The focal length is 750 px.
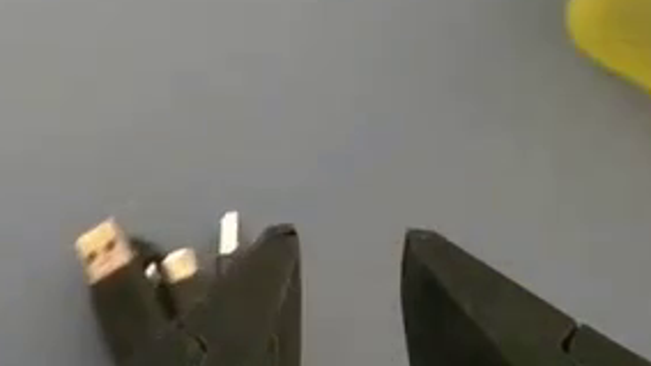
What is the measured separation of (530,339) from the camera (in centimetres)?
7.3

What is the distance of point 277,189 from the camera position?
0.239 metres

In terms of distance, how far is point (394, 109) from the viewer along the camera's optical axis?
265 mm

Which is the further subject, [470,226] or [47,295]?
[470,226]

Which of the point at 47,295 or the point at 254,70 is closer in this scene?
the point at 47,295

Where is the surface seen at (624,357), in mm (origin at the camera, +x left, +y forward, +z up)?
(-27, 71, -16)

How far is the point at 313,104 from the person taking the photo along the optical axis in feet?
0.837

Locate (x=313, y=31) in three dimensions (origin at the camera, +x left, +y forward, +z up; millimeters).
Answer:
(5, 268, 55)

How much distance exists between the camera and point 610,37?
0.970ft

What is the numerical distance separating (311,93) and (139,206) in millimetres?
72

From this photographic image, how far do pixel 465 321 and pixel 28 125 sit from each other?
0.181 metres

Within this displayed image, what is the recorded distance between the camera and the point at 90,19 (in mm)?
243

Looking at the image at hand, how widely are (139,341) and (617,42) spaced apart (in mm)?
215

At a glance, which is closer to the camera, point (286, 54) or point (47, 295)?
point (47, 295)

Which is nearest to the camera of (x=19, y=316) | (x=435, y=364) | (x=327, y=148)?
(x=435, y=364)

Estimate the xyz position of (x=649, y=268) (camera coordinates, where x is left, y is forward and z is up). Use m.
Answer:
(-0.113, 0.270, -0.029)

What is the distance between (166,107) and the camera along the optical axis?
23.8cm

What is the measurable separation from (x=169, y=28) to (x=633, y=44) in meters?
0.179

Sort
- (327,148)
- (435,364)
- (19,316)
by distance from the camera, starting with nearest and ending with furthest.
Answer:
(435,364) → (19,316) → (327,148)

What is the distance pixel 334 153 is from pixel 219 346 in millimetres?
183

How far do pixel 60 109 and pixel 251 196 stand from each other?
66 millimetres

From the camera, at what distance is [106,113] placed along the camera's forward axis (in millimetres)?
231

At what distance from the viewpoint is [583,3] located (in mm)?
296
